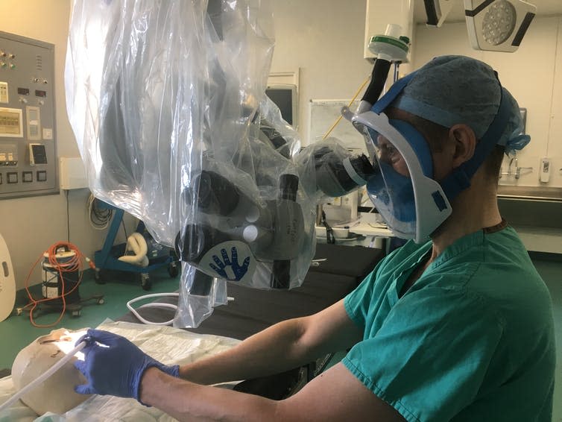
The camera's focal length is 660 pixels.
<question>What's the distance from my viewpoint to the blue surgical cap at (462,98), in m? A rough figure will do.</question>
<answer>1.03 metres</answer>
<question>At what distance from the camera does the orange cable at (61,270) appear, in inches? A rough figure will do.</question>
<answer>115 inches</answer>
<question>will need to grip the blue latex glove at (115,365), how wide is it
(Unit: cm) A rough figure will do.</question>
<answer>10 centimetres</answer>
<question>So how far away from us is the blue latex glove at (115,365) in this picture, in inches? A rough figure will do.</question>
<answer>44 inches</answer>
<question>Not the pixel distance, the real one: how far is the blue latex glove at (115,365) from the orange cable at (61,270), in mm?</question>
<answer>1921 millimetres</answer>
